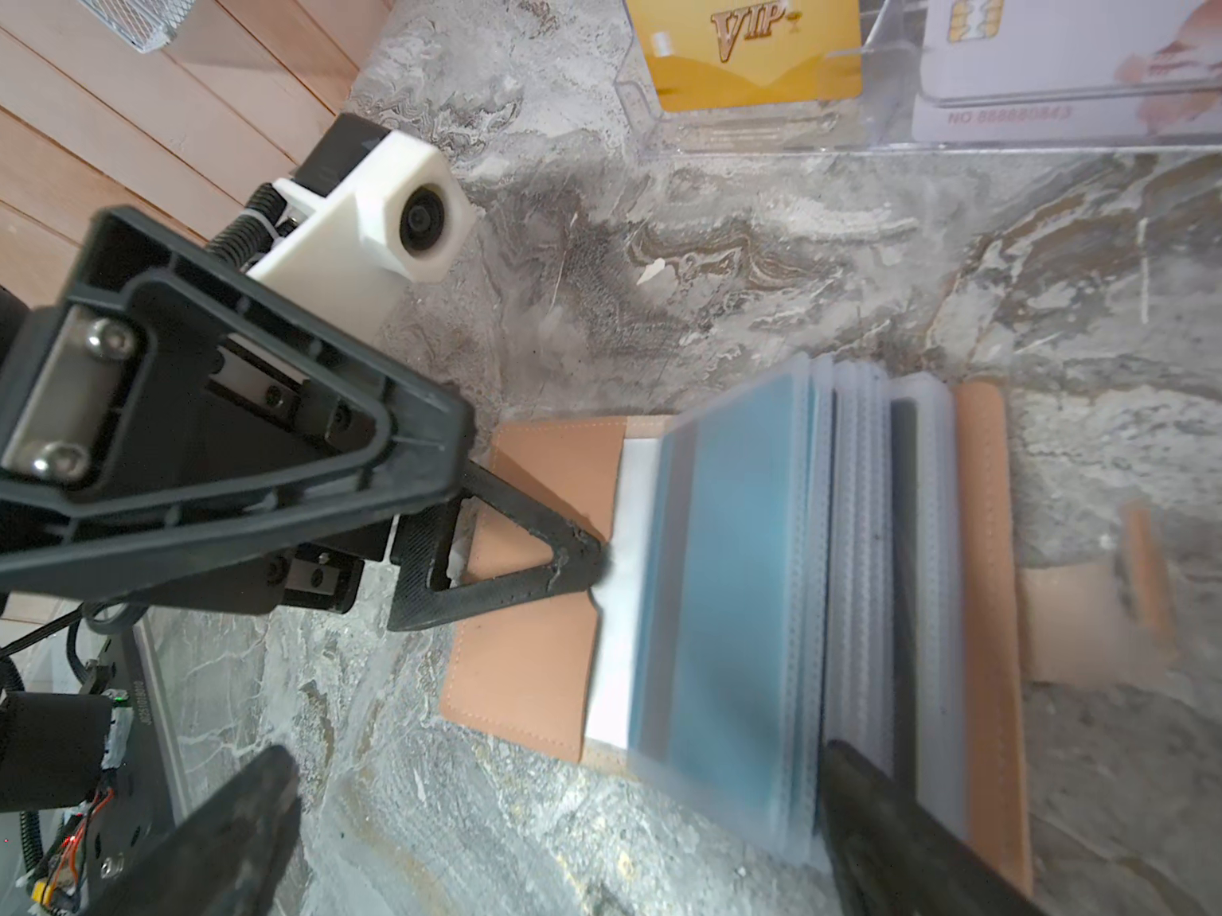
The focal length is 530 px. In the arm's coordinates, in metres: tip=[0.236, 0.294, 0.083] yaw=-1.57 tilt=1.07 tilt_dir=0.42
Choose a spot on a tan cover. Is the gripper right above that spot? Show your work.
Tan cover: pixel (519, 668)
Where the gripper would land: (666, 766)
Offset right in the image ~ -0.054 m
Offset up in the image ~ 0.027 m
Image right, in the arm's axes = (cos(yaw), sin(yaw)) = (cos(-1.57), sin(-1.57)) = (0.001, -1.000)
Image up, in the arm's axes = (-sin(yaw), cos(yaw)) = (1.000, 0.001)
Move = offset right * image right + offset up * image up = -0.054 * (0.001, -1.000) + 0.027 * (1.000, 0.001) = (0.027, 0.054) m
Goal = tip + move = (0.236, 0.294) + (0.027, 0.054) = (0.263, 0.348) m
Distance to move = sqrt(0.027**2 + 0.054**2) = 0.060 m
Lined up (within 0.02 m)? 0.060 >= 0.02, so no
